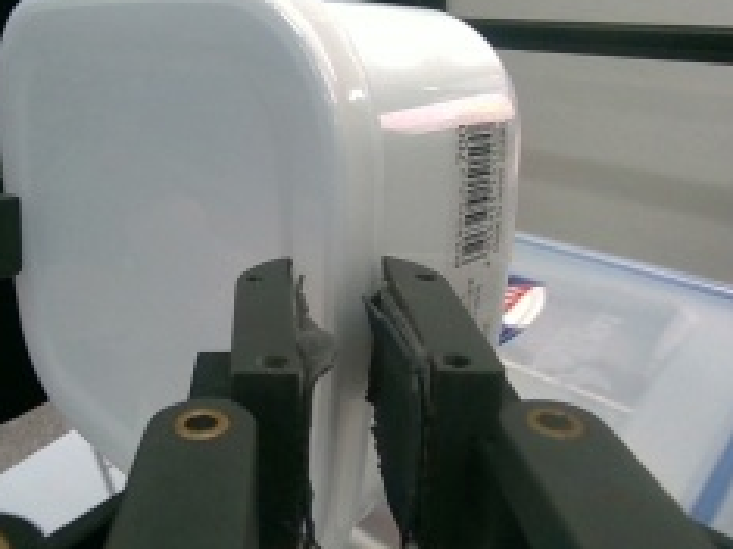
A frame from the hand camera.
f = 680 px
Compared with point [503, 145], point [541, 148] is farther from the lens by 64.1 inches.
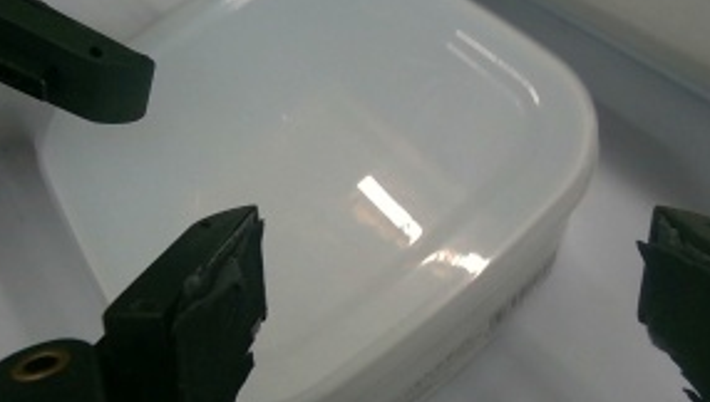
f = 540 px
Compared with point [179, 395], point [641, 93] is farther from the lens by 4.7 inches.
